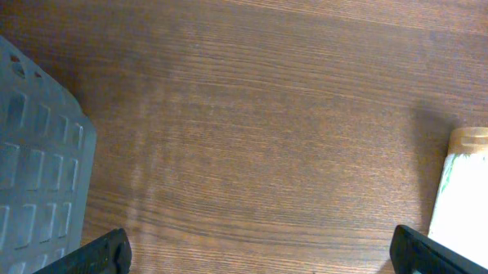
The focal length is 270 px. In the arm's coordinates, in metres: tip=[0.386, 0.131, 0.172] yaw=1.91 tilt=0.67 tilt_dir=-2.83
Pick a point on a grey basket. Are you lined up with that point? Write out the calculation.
Grey basket: pixel (47, 133)
Going straight down, the gripper lands at: (257, 217)
Error right in the image ≈ -0.161 m
Error up in the image ≈ 0.064 m
Image right, in the arm's axes = (cos(yaw), sin(yaw)) = (cos(1.91), sin(1.91)) = (-0.333, 0.943)
Image up, in the arm's axes = (-sin(yaw), cos(yaw)) = (-0.943, -0.333)
Move = error right × image right + error up × image up = -0.161 × (-0.333, 0.943) + 0.064 × (-0.943, -0.333) = (-0.007, -0.173) m
New position = tip + move = (0.386, 0.131) + (-0.007, -0.173) = (0.379, -0.042) m
Length of the move = √((-0.007)² + (-0.173)²) = 0.173 m
Lined up (within 0.02 m)? 0.173 ≥ 0.02, so no
